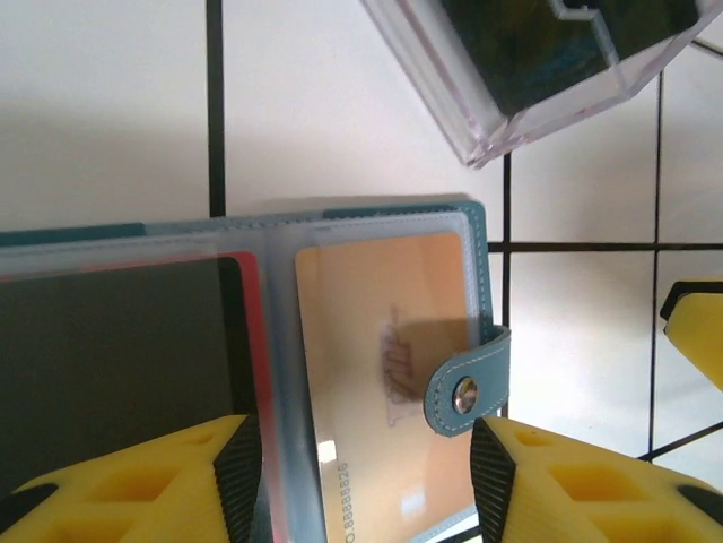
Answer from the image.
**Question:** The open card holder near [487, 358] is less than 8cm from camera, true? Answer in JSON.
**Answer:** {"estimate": false}

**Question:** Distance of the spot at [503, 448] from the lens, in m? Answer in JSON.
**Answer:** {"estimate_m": 0.075}

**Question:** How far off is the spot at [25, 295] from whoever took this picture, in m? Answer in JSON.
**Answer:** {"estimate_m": 0.083}

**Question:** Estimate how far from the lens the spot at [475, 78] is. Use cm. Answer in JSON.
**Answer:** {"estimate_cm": 14.7}

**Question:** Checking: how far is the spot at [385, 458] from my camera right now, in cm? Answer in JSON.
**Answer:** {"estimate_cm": 12.3}

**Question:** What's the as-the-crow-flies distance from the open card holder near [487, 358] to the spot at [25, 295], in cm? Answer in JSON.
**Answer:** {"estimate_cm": 11.0}

